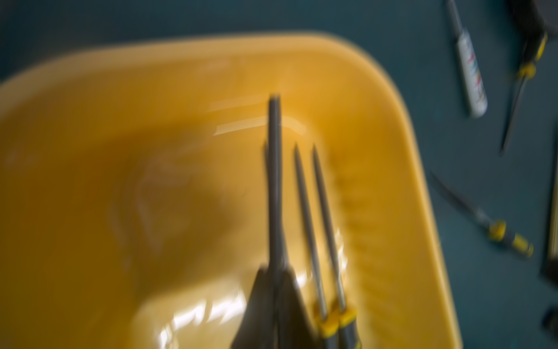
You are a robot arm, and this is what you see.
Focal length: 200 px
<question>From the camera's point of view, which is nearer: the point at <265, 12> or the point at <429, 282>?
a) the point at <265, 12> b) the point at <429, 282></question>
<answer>b</answer>
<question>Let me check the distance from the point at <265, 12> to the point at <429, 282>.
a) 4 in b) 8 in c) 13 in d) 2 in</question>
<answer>b</answer>
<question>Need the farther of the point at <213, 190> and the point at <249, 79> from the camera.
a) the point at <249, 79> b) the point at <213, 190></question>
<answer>b</answer>
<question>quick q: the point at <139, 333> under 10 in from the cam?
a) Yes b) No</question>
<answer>a</answer>
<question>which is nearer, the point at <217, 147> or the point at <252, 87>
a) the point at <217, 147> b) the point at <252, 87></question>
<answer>b</answer>
